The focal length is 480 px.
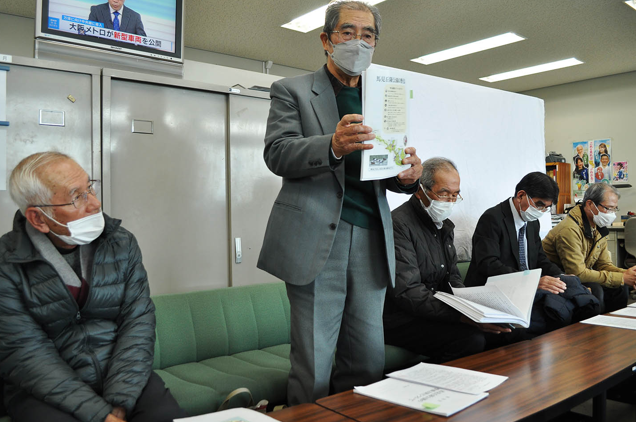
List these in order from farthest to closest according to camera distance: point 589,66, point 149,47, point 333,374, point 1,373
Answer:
point 589,66, point 149,47, point 333,374, point 1,373

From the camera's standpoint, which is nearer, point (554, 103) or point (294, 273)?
point (294, 273)

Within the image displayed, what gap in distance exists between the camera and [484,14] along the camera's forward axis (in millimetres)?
5779

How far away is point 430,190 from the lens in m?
2.48

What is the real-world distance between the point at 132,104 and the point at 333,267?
6.89 ft

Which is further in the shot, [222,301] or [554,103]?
[554,103]

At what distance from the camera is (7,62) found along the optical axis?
8.56 feet

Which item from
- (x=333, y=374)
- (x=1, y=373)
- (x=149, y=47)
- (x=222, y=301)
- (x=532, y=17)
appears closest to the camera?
(x=1, y=373)

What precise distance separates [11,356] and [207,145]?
2.14 m

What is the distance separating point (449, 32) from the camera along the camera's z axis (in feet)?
20.8

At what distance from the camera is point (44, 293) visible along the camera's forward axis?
55.0 inches

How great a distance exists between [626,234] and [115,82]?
6.38m

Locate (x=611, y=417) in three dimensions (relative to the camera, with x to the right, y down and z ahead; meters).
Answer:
(1.48, 1.04, 2.41)

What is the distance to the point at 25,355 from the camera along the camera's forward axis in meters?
1.35

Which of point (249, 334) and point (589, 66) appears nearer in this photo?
point (249, 334)

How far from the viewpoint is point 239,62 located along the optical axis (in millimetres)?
7439

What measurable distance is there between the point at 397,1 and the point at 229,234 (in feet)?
11.6

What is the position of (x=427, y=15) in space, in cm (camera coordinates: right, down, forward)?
(132, -236, 580)

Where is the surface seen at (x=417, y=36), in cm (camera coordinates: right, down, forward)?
(134, -236, 649)

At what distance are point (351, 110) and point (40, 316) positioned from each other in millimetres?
1129

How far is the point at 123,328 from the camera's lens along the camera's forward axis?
1.54 meters

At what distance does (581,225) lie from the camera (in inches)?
135

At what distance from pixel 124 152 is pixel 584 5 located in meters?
5.32
